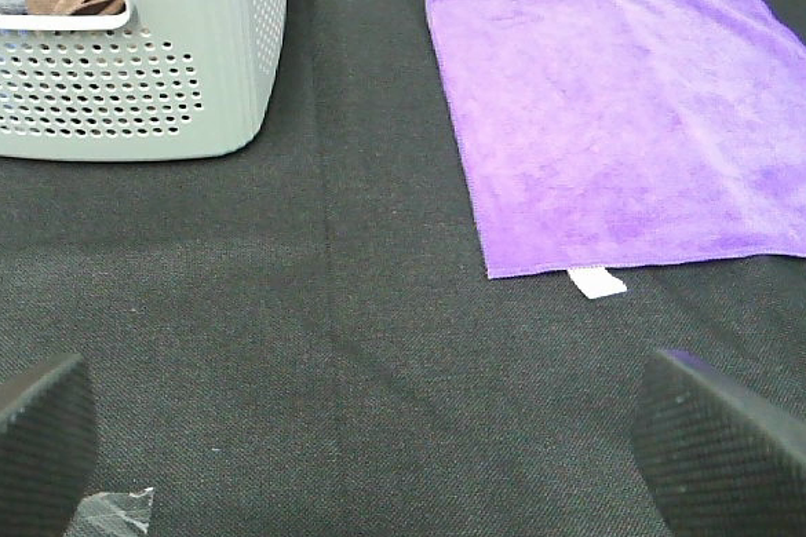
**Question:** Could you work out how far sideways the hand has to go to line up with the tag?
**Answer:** 0.15 meters to the right, approximately.

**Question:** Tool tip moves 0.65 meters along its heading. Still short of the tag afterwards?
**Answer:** no

